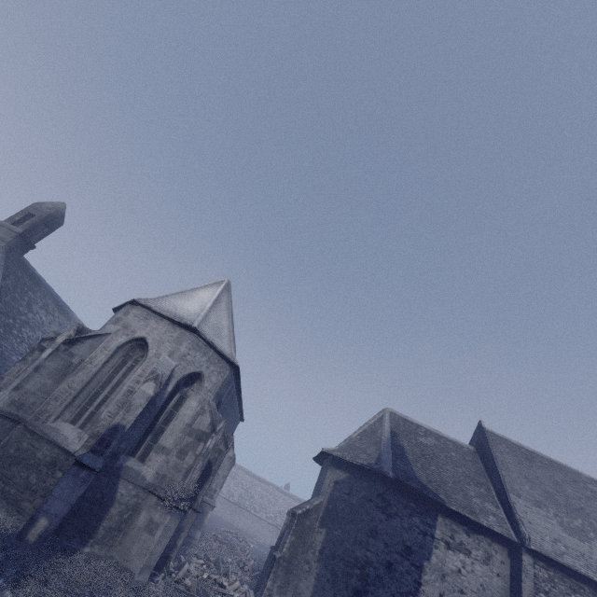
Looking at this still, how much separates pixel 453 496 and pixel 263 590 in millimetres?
9670

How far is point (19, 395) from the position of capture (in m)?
9.36

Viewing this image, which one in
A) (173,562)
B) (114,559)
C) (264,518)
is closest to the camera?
(114,559)

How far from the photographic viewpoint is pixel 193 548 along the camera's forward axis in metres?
17.7

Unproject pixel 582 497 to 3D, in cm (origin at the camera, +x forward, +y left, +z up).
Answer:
(1688, -1606, -1126)

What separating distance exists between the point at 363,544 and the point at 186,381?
10.6 m

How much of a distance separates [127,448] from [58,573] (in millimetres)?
3211

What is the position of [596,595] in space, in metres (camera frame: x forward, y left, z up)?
(12.45, -12.43, -12.39)

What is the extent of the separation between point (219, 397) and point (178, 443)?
2639mm

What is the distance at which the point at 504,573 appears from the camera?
13.0 m

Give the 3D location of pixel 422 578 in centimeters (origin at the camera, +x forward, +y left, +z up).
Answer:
(1255, -520, -1179)

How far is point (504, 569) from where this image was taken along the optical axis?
43.0 feet

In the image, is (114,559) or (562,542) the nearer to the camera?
(114,559)

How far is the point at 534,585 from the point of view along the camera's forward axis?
12391mm

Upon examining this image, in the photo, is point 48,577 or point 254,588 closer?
point 48,577

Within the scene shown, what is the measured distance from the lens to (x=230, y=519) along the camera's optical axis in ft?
176

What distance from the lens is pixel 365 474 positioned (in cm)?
1520

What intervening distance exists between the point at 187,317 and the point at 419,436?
15.4 metres

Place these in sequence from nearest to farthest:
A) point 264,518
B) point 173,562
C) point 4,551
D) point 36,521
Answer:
point 4,551
point 36,521
point 173,562
point 264,518

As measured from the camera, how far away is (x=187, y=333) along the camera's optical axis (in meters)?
12.2

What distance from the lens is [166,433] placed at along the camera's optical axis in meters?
11.4

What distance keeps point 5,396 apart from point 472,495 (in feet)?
65.2

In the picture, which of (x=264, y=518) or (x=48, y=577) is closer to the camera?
(x=48, y=577)
